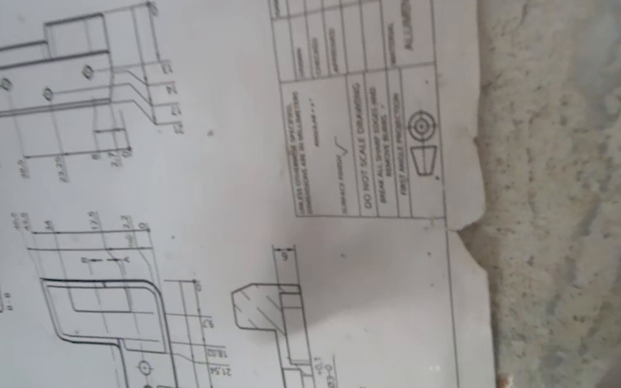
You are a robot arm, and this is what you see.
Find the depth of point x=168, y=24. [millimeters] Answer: Roughly 118 mm from the viewpoint.
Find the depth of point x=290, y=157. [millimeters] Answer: Roughly 110 mm from the viewpoint.
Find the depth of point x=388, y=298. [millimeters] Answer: Roughly 106 mm from the viewpoint.
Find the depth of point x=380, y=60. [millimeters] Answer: Roughly 94 mm from the viewpoint.
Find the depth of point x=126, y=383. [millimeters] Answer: Roughly 157 mm from the viewpoint.
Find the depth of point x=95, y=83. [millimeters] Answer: Roughly 133 mm from the viewpoint.
